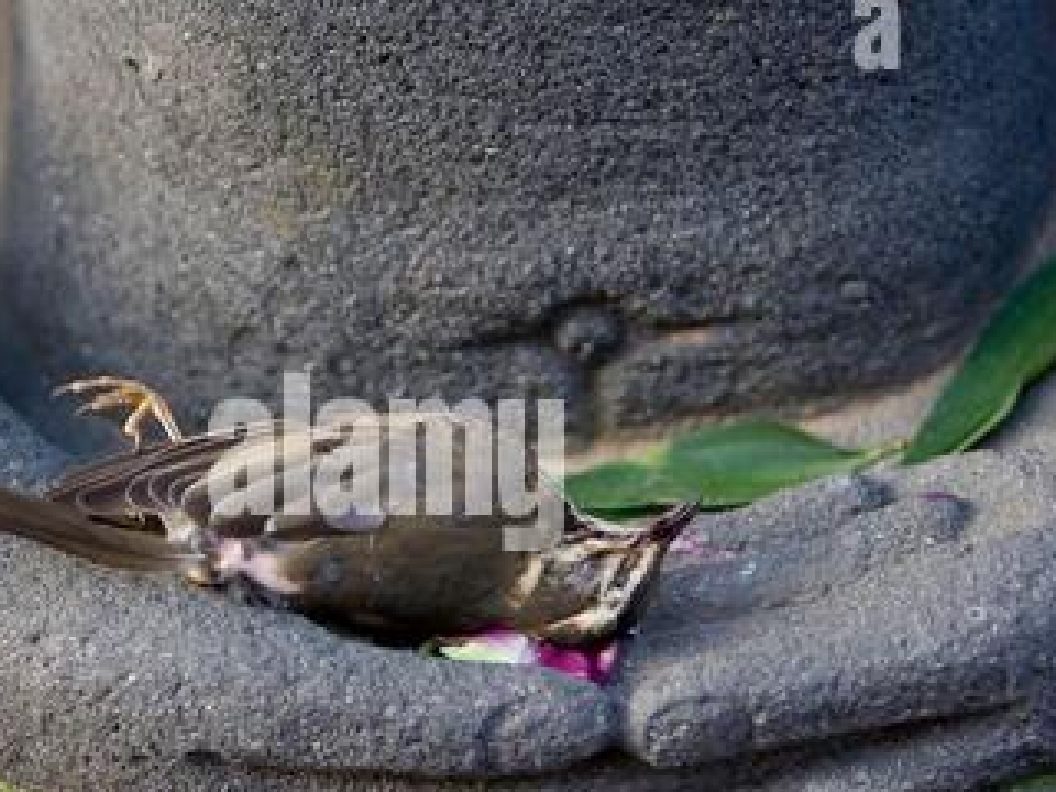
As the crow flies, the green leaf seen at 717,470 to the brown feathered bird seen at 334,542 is twelve centimetres.
